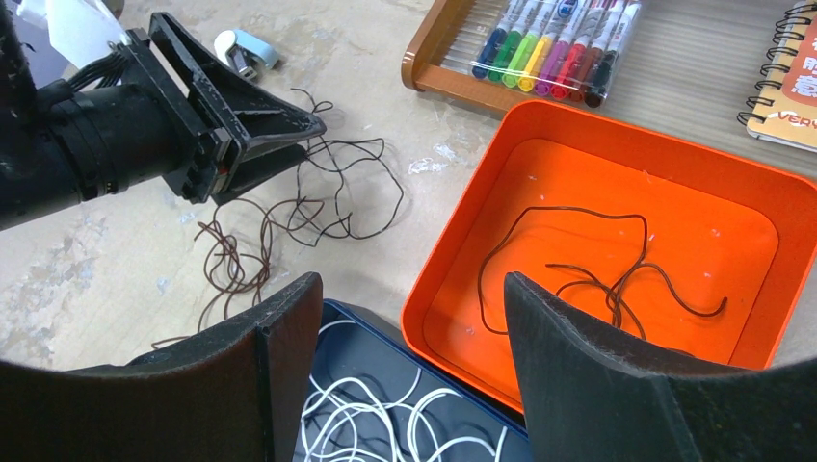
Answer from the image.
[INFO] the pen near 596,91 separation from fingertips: 21.9 centimetres
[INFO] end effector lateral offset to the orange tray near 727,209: right: 20.9 centimetres
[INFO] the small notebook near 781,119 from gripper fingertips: 26.4 centimetres
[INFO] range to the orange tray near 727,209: 27.5 centimetres
